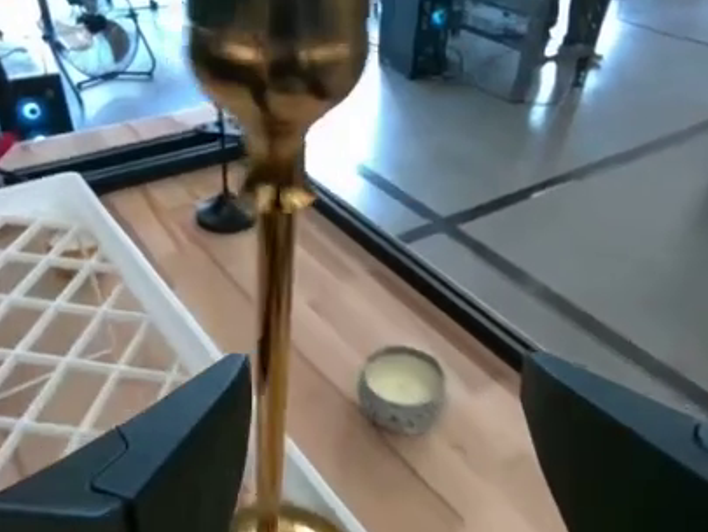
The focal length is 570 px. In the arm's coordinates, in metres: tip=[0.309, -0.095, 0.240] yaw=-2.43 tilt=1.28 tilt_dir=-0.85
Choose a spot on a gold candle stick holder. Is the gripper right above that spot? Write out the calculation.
Gold candle stick holder: pixel (277, 25)
Going straight down, the gripper lands: below the image
Gap right in the image ≈ -0.020 m
Gap up in the image ≈ 0.008 m
Image right, in the arm's axes = (cos(yaw), sin(yaw)) = (cos(-2.43), sin(-2.43)) = (-0.757, -0.653)
Image up, in the arm's axes = (-sin(yaw), cos(yaw)) = (0.653, -0.757)
Move = gap right × image right + gap up × image up = -0.020 × (-0.757, -0.653) + 0.008 × (0.653, -0.757) = (0.020, 0.007) m
New position = tip + move = (0.309, -0.095) + (0.020, 0.007) = (0.329, -0.088) m
Length of the move = √(0.020² + 0.007²) = 0.021 m
Lined up (within 0.02 m)? 0.021 ≥ 0.02, so no
